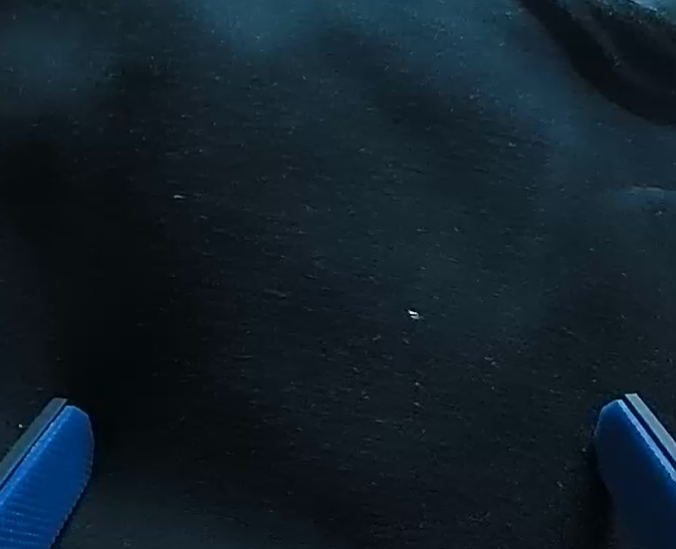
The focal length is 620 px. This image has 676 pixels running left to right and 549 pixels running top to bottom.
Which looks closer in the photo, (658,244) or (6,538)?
(6,538)

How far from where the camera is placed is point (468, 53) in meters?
0.15

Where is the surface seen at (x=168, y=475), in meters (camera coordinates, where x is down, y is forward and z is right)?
(0.035, 0.101, -0.029)

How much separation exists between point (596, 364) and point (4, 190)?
0.13m

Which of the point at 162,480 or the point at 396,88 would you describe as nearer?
the point at 162,480

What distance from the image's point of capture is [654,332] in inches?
4.98

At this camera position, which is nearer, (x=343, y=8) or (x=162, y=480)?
(x=162, y=480)

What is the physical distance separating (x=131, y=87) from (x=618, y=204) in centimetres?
11.6

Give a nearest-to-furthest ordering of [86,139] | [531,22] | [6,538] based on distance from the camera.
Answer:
[6,538] < [86,139] < [531,22]

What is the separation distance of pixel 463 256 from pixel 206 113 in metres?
0.06

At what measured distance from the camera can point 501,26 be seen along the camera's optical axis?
0.512ft

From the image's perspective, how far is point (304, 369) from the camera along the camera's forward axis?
10.7cm

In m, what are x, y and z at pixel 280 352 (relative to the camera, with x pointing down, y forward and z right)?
(0.014, 0.107, -0.010)

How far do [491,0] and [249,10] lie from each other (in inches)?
2.78

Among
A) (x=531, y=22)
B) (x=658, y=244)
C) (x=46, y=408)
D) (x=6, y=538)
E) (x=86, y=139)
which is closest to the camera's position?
(x=6, y=538)

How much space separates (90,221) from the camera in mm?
111

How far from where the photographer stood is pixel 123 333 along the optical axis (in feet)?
0.35

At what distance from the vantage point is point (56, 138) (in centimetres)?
11.6

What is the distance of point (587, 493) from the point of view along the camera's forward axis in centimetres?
10.7

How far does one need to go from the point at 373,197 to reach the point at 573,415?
5.9 centimetres

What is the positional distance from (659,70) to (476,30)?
0.223 ft

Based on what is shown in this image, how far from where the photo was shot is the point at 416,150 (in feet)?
0.43

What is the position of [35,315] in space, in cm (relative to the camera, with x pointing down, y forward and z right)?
(0.8, 10.6, -5.6)
